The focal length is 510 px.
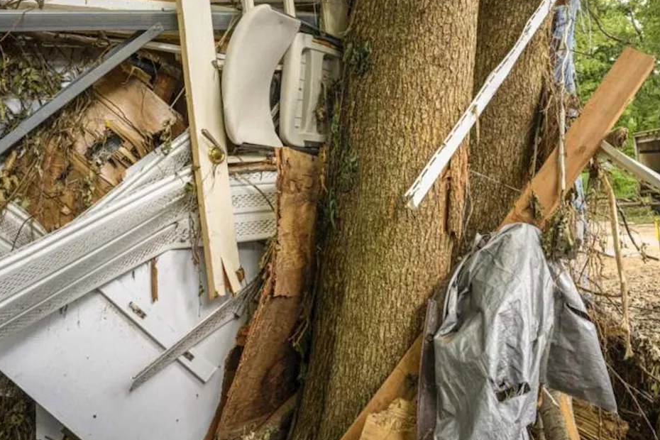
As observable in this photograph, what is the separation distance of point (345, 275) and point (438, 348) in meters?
0.51

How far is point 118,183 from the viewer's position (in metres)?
2.51

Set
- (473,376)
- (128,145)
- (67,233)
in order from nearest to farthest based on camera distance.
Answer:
(473,376)
(67,233)
(128,145)

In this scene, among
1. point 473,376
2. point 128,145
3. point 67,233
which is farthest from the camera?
point 128,145

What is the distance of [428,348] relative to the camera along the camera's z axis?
1.99m

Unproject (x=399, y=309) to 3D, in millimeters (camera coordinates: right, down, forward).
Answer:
(285, 364, 2102)

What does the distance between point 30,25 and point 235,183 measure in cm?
117

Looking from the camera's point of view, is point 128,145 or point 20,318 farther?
point 128,145

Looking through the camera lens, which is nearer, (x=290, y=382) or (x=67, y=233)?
(x=67, y=233)

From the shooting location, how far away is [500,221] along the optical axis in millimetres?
2492

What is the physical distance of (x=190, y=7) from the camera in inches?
90.4

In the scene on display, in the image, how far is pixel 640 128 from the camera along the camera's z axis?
68.4 ft

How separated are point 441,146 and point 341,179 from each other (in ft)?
1.50

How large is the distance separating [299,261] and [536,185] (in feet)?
3.75

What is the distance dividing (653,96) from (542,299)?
20.0 m

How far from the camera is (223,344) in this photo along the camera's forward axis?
2.65m

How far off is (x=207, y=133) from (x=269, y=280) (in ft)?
2.43

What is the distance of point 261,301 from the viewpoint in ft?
7.88

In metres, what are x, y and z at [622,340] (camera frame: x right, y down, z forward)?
(1.61, 0.66, 2.85)

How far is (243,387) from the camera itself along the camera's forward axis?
2502mm

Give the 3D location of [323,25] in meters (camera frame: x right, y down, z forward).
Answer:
(-0.04, -1.00, 2.59)

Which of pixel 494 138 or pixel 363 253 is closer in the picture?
pixel 363 253

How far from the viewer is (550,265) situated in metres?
2.14
